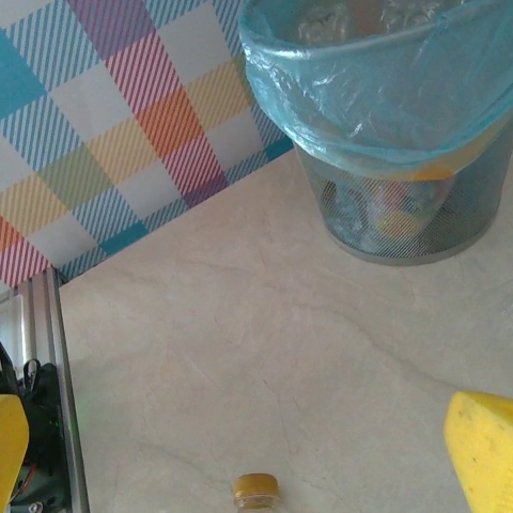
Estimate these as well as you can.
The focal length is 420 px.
Q: Are my jaws positioned on the left of the bottle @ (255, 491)?
A: yes
Q: To bring the crinkled translucent blue bag @ (409, 91) to the bottle, is the motion to the right or to the left in the image?
A: left
Q: Toward the crinkled translucent blue bag @ (409, 91) in the image: is the bottle moved up or down?
A: up
Q: Does the gripper overshoot the bottle with its fingertips when it advances 0.1 m in its pointing direction?
A: no
